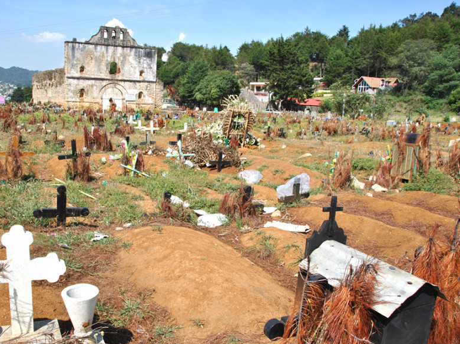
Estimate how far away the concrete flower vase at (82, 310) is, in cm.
246.9
